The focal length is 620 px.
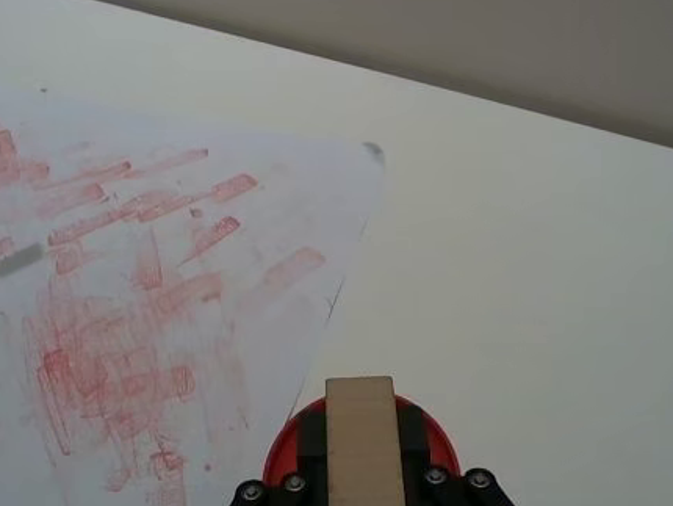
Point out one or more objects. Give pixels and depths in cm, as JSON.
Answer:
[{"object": "stamp", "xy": [362, 464], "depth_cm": 14.1}]

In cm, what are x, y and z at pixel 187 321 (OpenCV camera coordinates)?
(-6.1, 2.8, 25.0)

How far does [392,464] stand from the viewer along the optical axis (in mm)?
141

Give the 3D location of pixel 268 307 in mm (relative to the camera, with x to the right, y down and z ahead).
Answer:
(-28, 23, 254)

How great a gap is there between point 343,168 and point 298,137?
3.3 centimetres

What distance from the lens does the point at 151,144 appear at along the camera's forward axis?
31.7 centimetres

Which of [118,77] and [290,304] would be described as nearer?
[290,304]

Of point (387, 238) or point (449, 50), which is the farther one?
point (449, 50)

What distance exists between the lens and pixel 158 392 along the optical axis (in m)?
0.231

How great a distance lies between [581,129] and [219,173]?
0.577 ft

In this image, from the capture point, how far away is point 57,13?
0.388 m

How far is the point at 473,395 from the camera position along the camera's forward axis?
22.7cm

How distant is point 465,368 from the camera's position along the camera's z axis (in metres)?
0.235

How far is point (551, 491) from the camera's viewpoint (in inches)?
7.99

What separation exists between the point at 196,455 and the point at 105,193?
0.143 m

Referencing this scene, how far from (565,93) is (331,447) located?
9.66 inches

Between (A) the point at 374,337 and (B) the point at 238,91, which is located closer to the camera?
(A) the point at 374,337

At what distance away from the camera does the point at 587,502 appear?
20.0cm
